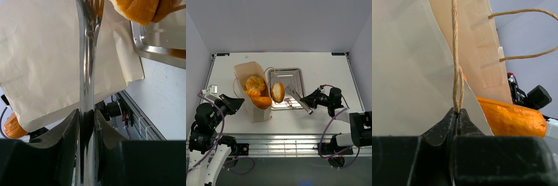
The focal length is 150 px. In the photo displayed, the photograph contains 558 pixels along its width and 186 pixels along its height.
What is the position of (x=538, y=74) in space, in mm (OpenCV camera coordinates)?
(409, -105, 846)

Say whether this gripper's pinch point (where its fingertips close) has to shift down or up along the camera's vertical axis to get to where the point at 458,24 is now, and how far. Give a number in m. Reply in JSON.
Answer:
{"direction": "up", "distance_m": 0.145}

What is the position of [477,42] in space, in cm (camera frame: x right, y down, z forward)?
(2.1, -8.8, 26.5)

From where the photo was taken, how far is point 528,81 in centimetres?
88.0

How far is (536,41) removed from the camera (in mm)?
868

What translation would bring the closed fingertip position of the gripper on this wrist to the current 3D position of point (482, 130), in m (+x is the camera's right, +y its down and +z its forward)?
(0.027, 0.026, 0.032)

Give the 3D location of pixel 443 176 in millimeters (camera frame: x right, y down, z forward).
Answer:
(-10, 38, 69)

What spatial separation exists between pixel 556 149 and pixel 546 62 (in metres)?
0.46

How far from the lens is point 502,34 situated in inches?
40.01

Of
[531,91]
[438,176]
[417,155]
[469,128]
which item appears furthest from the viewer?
[531,91]

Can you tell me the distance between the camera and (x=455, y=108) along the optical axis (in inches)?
5.30

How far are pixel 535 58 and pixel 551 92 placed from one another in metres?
0.21

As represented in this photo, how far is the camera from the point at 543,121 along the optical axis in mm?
192

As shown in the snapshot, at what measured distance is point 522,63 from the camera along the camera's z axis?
0.91 metres

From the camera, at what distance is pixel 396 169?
3.0 centimetres

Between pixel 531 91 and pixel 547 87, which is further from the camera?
pixel 547 87

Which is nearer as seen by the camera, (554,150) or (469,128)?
(469,128)

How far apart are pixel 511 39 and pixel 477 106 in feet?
3.02

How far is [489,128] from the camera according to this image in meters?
0.18

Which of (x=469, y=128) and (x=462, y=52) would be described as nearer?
(x=469, y=128)

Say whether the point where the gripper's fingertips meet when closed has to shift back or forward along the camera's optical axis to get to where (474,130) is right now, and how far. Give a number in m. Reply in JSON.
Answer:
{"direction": "back", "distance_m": 0.061}

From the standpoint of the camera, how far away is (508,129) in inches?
7.12

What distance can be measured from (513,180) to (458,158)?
11 millimetres

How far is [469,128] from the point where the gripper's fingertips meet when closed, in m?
0.06

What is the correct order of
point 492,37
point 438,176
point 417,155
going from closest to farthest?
point 417,155 → point 438,176 → point 492,37

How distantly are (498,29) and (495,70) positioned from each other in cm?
90.7

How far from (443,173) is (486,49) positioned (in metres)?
0.22
